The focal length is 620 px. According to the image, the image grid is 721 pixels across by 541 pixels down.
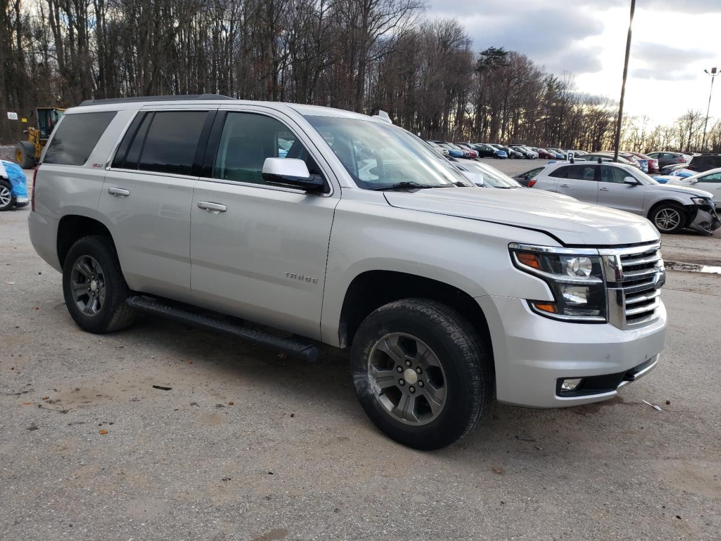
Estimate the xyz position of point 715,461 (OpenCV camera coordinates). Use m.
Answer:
(2.09, 1.12, 3.65)

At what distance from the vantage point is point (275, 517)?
288cm

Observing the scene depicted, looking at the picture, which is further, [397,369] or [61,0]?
[61,0]

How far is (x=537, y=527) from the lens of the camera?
2.91m

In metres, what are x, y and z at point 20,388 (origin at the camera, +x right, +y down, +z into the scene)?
(-2.32, 0.80, 4.20)

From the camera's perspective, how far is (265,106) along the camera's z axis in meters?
4.36

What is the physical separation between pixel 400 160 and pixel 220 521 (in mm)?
2665

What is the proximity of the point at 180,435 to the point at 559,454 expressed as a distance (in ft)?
7.38

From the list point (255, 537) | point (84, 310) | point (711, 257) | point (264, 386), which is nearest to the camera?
point (255, 537)

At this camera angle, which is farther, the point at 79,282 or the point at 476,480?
the point at 79,282

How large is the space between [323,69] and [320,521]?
4337 cm

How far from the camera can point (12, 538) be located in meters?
2.63

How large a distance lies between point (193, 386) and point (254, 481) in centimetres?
141

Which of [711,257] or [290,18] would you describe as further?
[290,18]

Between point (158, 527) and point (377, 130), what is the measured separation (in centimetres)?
309

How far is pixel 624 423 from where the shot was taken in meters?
4.16

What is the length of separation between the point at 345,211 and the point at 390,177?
0.56 m

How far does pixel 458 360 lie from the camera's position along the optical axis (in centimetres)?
327

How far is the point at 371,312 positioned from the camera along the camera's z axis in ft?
13.1

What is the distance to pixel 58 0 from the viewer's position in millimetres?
41955

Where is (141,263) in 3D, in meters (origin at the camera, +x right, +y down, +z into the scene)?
(-1.72, -0.06, 4.83)

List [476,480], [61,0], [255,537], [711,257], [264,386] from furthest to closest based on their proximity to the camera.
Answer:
[61,0] > [711,257] > [264,386] > [476,480] > [255,537]

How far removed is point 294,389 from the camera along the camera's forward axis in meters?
4.47
